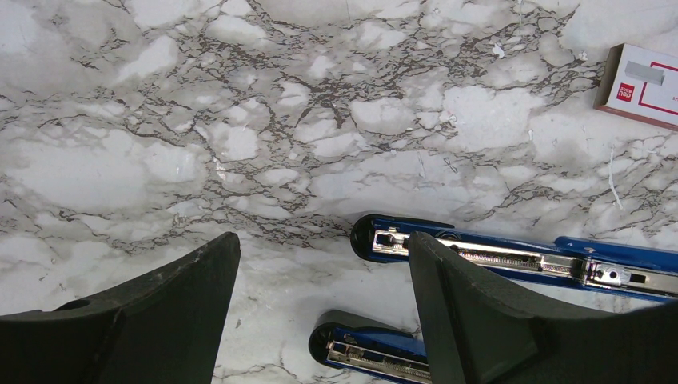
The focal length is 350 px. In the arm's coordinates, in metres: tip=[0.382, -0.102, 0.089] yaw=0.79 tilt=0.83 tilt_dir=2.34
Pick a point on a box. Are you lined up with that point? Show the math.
Box: pixel (636, 95)
Going straight down, the gripper lands at: (326, 220)
Offset right in the image: about 0.193 m
Offset up in the image: about 0.078 m
Image right, in the arm's axes = (cos(yaw), sin(yaw)) = (cos(0.79), sin(0.79)) = (0.704, 0.710)
Image up, in the arm's axes = (-sin(yaw), cos(yaw)) = (-0.710, 0.704)
Move = offset right * image right + offset up * image up = 0.193 * (0.704, 0.710) + 0.078 * (-0.710, 0.704) = (0.080, 0.192) m
Target = tip + move = (0.382, -0.102) + (0.080, 0.192) = (0.462, 0.090) m
Distance to move = sqrt(0.080^2 + 0.192^2) = 0.208 m
Lined up (within 0.02 m)? 0.208 >= 0.02, so no
